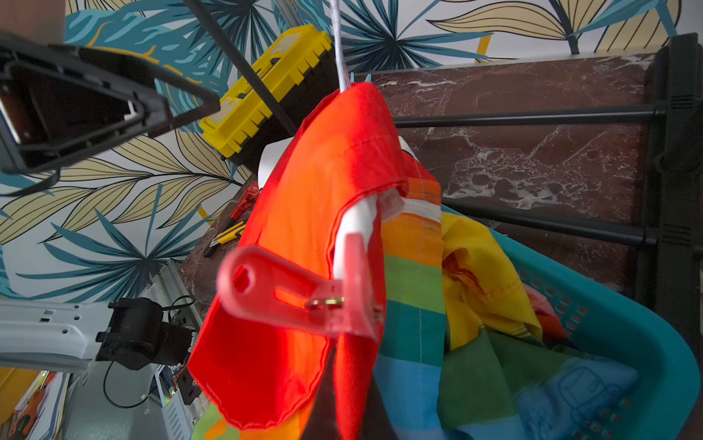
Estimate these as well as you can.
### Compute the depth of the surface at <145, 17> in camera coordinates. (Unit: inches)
21.1 in

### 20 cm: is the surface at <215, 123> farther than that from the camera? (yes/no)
Yes

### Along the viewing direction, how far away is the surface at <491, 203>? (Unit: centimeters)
35.2 cm

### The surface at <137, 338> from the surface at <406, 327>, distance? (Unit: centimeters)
42.1 cm

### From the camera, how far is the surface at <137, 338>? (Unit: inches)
14.7 in

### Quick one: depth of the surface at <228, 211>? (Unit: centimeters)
69.0 cm

